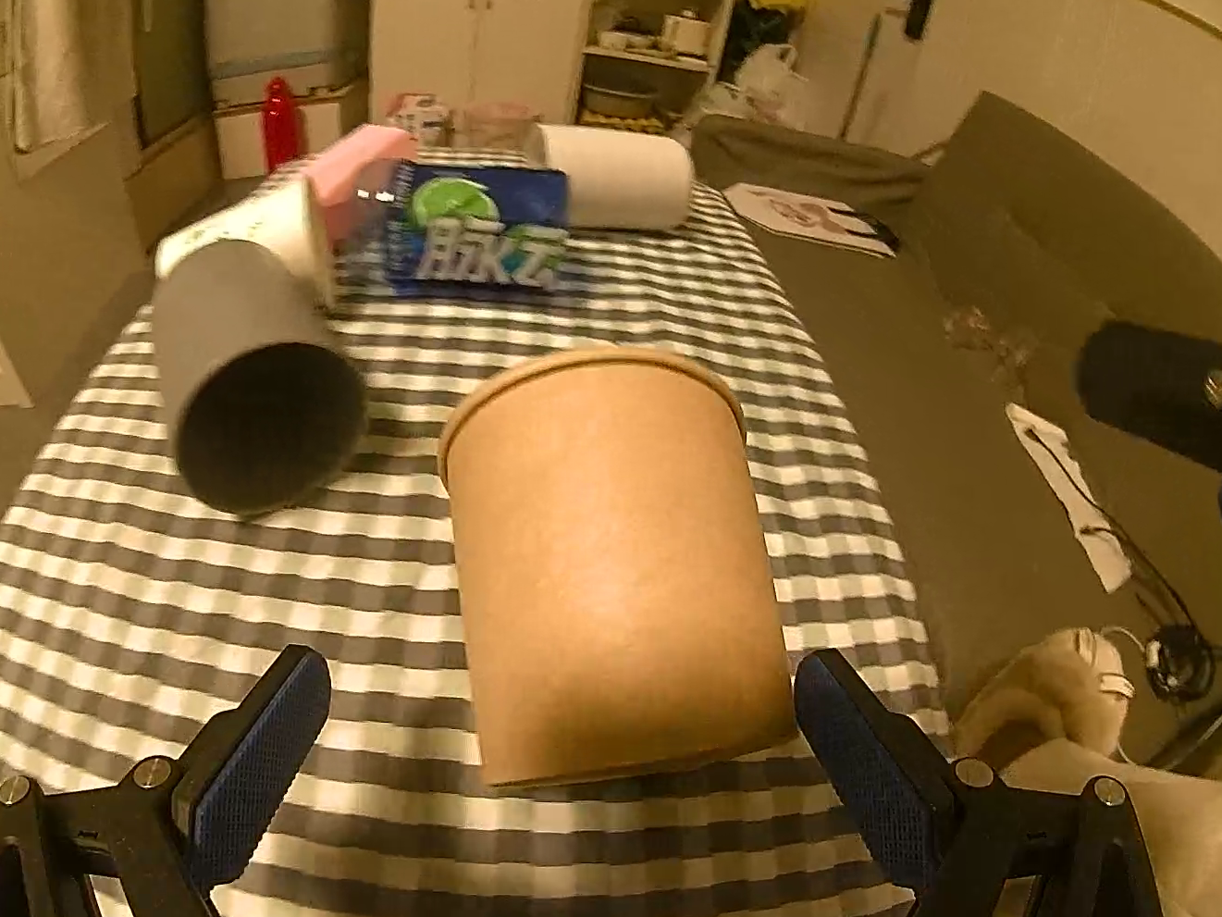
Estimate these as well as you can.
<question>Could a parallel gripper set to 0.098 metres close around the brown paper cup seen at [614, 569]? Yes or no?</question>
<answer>Yes</answer>
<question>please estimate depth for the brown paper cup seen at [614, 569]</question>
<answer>About 11 centimetres from the camera.</answer>
